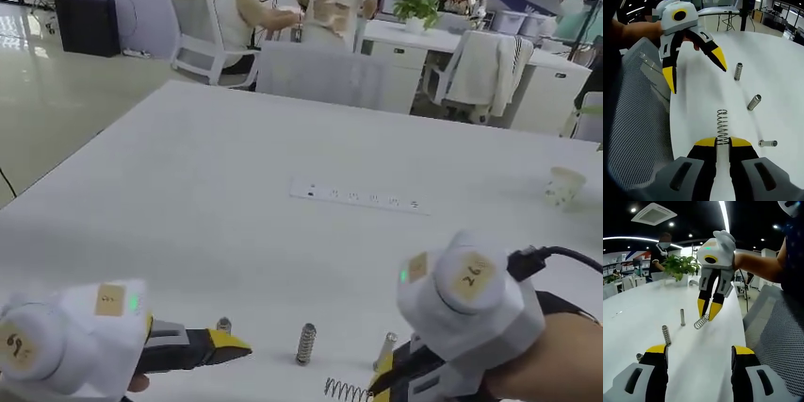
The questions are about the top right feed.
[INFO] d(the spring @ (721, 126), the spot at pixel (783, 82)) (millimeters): 250
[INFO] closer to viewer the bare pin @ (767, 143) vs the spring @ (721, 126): bare pin
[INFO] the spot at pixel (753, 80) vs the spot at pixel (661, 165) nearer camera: spot at pixel (661, 165)
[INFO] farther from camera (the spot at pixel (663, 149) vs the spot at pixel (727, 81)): spot at pixel (727, 81)
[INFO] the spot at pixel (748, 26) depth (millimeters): 1909
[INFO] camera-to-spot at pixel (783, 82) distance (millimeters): 201
